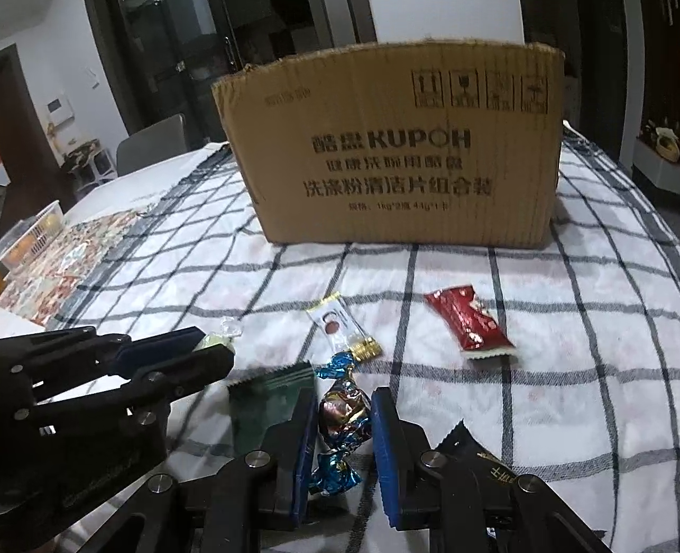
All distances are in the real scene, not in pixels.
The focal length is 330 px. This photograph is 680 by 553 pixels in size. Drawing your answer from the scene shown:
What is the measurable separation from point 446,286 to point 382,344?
0.062 m

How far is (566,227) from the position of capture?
9.11 inches

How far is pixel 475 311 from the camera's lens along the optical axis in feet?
0.542

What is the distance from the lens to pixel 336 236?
261mm

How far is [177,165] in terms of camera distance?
0.679m

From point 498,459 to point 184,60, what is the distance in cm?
198.4

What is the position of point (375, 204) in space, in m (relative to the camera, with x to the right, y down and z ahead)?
(0.025, -0.052, 0.230)

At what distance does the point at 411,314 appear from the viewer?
197mm

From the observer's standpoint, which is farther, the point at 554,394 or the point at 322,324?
the point at 322,324

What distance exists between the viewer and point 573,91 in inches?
85.52

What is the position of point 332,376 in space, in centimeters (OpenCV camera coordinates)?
(-0.3, 4.2, 13.4)

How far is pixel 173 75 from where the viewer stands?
1.414 m

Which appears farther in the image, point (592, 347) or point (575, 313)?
point (575, 313)

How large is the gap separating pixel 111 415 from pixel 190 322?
152mm

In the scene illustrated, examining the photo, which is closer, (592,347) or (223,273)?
(592,347)

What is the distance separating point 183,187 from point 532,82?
0.537 metres

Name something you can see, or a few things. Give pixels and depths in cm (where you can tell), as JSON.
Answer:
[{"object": "dark green packet", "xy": [272, 403], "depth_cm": 15.9}, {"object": "black packet", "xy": [470, 450], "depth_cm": 11.9}, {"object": "patterned mat", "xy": [70, 268], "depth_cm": 41.3}, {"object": "red wrapper", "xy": [470, 324], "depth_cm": 16.2}, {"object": "clear plastic tub", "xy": [35, 234]}]

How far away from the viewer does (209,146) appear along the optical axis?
28.60 inches
